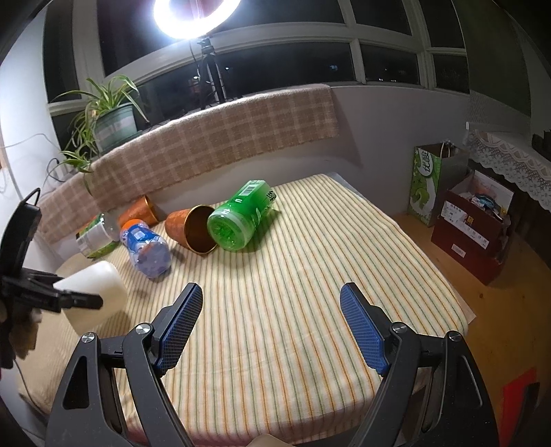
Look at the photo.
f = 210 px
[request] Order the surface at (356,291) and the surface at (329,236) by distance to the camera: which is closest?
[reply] surface at (356,291)
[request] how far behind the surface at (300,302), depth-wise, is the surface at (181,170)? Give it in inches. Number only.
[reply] 8.0
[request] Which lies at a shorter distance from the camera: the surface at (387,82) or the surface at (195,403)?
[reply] surface at (195,403)
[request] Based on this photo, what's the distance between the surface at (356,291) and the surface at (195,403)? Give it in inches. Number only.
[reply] 6.9
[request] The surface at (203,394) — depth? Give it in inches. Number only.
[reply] 5.6
